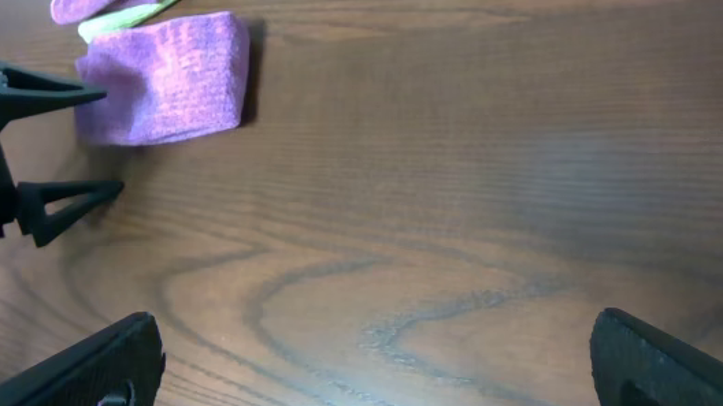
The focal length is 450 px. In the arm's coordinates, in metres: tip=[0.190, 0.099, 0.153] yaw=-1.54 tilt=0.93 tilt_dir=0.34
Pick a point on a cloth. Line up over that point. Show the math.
Cloth: at (167, 67)
Spot straight below the gripper: (489, 374)
Offset right in the image ≈ -0.237 m
Offset up in the image ≈ 0.242 m
Image right, in the arm's axes = (cos(yaw), sin(yaw)) = (cos(-1.54), sin(-1.54)) = (0.031, -1.000)
Image up, in the arm's axes = (-sin(yaw), cos(yaw)) = (1.000, 0.031)
Move = offset right × image right + offset up × image up = -0.237 × (0.031, -1.000) + 0.242 × (1.000, 0.031) = (0.235, 0.245) m
New position = tip + move = (0.190, 0.099) + (0.235, 0.245) = (0.425, 0.344) m
Length of the move = √(0.235² + 0.245²) = 0.339 m
Lined up before the move (within 0.02 m)? 0.339 ≥ 0.02, so no
